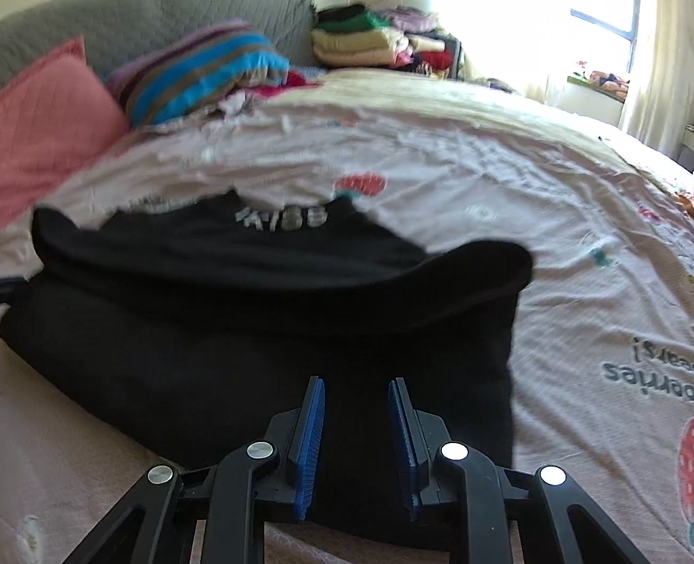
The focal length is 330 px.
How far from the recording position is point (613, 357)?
7.37 inches

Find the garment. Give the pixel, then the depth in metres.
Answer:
(251, 341), 0.181 metres

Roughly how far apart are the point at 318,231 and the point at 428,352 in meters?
0.167

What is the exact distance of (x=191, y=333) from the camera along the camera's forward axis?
18.6 cm

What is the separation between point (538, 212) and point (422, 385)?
0.305 meters

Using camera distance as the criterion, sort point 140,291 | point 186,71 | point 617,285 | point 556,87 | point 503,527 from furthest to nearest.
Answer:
1. point 556,87
2. point 186,71
3. point 617,285
4. point 140,291
5. point 503,527

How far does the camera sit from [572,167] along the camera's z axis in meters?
0.451

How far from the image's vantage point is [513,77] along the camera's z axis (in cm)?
198.3

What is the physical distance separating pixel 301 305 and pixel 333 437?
0.077 meters

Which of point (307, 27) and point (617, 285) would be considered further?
point (307, 27)

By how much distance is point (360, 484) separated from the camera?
12.0 cm

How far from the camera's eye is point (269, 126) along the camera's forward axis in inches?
22.57

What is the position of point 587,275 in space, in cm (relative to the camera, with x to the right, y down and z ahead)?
(23.1, -1.1, 25.7)

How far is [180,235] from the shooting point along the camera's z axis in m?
0.295

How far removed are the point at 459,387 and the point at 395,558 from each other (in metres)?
0.090

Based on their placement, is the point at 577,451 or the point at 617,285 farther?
the point at 617,285

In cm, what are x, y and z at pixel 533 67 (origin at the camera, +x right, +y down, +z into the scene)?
(142.0, -171.3, 186.2)

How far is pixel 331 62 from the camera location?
159.2 cm
